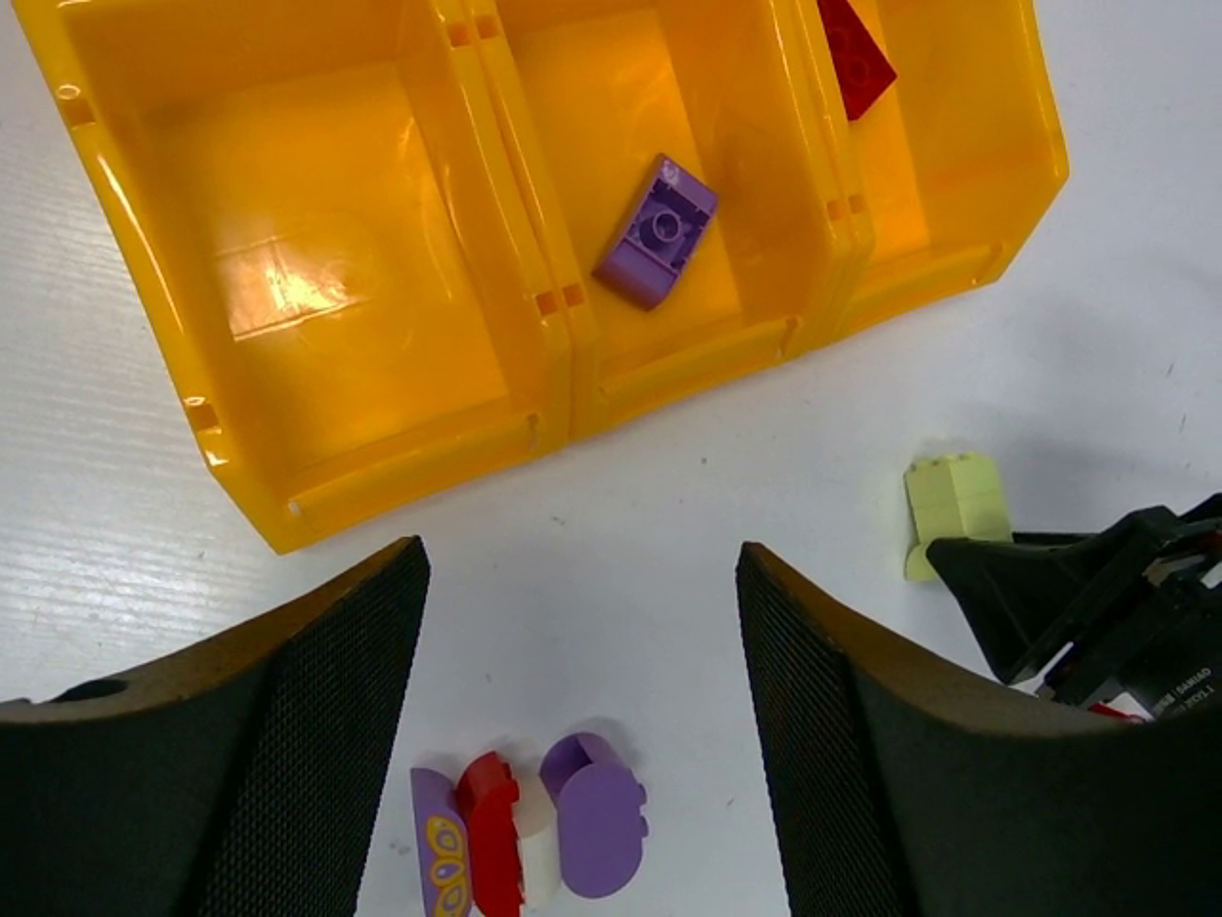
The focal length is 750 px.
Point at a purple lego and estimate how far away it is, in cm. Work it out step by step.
Pixel: (642, 268)
Opposite edges: (625, 295), (692, 177)
Apparent size = sqrt((692 - 625)^2 + (295 - 177)^2) = 136 px
True size ≈ 5.8 cm
Distance from the camera = focal length * true size / apparent size = 750 * 5.8 / 136 = 32.0 cm
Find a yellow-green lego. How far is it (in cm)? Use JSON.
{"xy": [957, 495], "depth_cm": 37.5}
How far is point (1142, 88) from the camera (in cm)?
43.7
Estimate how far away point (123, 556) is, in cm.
28.4
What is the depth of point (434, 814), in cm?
30.2
